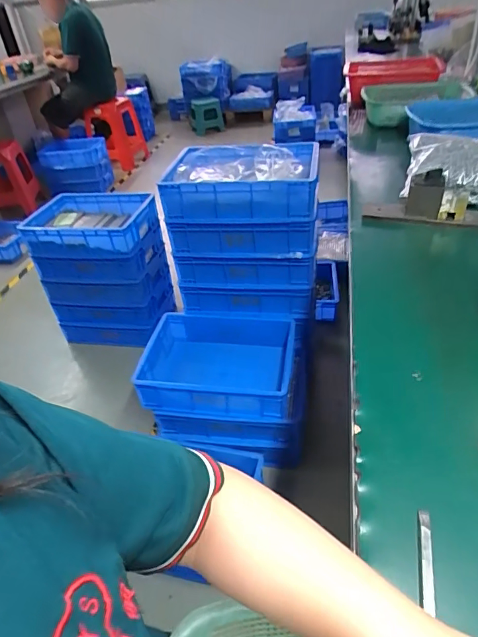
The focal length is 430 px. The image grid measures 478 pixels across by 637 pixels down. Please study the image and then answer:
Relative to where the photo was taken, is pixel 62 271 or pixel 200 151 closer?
pixel 200 151

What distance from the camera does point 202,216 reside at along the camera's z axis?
1135mm

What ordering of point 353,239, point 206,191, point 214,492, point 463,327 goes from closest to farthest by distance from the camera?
point 214,492 → point 463,327 → point 353,239 → point 206,191

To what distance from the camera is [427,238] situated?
734 millimetres

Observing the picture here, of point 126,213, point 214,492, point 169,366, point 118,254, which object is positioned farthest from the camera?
point 126,213

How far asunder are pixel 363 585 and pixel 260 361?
3.513ft

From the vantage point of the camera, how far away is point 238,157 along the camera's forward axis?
1254mm

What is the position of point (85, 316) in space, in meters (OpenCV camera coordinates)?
(-0.583, -0.006, 1.648)

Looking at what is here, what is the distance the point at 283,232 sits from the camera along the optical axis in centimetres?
112.0

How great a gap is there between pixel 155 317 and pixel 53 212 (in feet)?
1.776

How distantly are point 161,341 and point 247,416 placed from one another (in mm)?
348

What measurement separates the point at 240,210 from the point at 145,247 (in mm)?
546

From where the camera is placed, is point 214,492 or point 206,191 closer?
point 214,492

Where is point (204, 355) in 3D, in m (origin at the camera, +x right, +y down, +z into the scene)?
(-0.104, 0.113, 1.332)

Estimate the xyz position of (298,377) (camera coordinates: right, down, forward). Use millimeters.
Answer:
(179, 177, 1316)

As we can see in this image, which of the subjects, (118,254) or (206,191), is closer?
(206,191)

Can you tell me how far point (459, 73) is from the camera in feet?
4.648

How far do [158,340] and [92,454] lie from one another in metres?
1.060

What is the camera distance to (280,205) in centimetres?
107.6

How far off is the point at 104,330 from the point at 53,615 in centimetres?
156.7

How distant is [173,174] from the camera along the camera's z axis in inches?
46.01

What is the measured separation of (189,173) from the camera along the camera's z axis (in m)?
1.203

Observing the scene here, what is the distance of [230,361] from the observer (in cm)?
132.1
